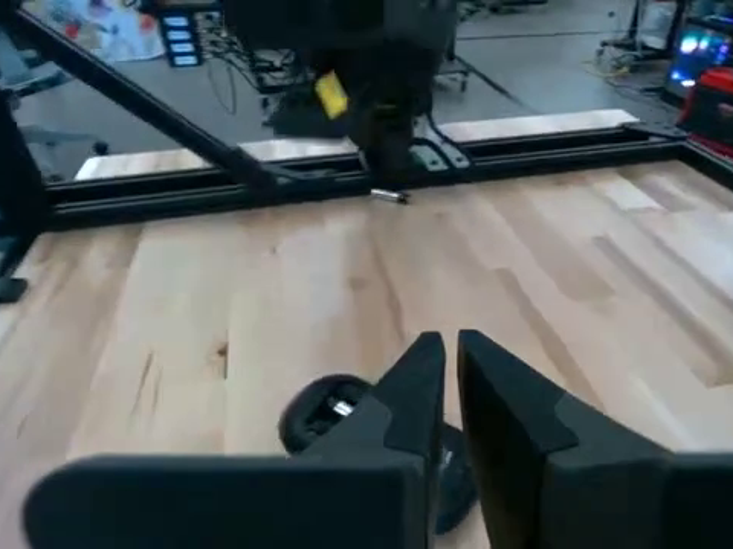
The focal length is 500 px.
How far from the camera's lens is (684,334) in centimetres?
34.9

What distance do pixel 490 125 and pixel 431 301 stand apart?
16.23 inches

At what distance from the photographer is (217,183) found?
0.55 metres

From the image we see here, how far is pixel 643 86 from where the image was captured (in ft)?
10.06

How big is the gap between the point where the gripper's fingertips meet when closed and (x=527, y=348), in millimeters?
261

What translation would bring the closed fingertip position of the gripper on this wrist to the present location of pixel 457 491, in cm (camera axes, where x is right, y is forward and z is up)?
(2.7, 13.8, -9.1)

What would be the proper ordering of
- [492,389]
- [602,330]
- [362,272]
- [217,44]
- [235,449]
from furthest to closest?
[217,44] > [362,272] > [602,330] > [235,449] > [492,389]

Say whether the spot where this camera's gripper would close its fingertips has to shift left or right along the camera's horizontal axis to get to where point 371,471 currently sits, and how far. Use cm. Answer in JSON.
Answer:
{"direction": "left", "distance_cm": 1.9}

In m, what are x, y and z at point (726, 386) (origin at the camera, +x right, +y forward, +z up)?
(0.241, 0.310, -0.075)

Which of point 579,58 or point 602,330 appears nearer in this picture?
point 602,330

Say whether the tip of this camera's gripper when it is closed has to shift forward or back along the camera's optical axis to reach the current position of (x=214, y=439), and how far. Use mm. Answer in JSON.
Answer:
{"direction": "forward", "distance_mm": 194}

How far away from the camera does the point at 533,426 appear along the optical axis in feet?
0.21

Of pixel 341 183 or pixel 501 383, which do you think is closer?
pixel 501 383

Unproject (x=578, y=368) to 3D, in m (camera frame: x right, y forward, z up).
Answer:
(0.146, 0.330, -0.065)

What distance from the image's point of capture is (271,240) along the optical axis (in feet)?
1.56

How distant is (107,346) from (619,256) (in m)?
0.42

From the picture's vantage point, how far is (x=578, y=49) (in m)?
3.84

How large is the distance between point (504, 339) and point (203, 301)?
23.9 cm

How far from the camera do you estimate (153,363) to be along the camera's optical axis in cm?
35.5

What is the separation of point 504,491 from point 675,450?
0.27m

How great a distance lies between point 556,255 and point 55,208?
1.576 ft

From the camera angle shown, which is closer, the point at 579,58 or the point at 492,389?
the point at 492,389

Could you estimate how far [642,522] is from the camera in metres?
0.04

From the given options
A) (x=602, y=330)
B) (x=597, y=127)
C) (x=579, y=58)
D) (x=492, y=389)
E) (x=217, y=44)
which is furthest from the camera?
(x=579, y=58)

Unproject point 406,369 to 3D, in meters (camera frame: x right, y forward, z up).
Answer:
(0.007, 0.084, -0.016)

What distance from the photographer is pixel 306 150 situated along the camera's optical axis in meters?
0.64

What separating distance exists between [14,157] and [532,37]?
453.0cm
